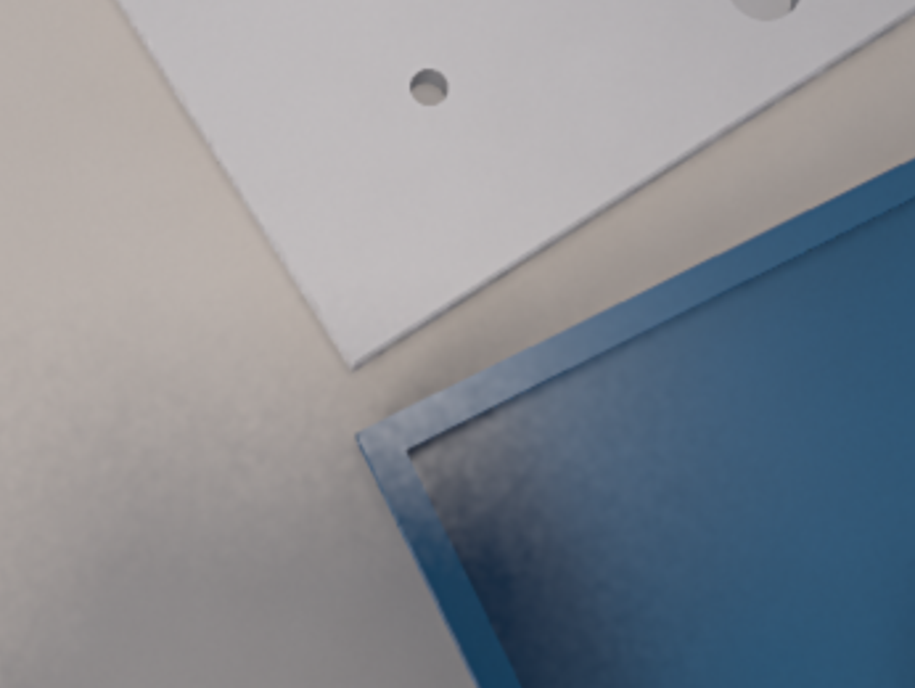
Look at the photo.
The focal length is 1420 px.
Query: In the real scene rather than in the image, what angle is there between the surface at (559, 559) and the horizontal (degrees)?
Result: 0
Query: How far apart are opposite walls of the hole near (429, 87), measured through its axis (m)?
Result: 0.005
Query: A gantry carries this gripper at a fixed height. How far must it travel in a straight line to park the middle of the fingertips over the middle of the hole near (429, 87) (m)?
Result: 0.063
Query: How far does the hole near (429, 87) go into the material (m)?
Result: 0.006
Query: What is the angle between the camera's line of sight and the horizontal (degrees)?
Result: 82
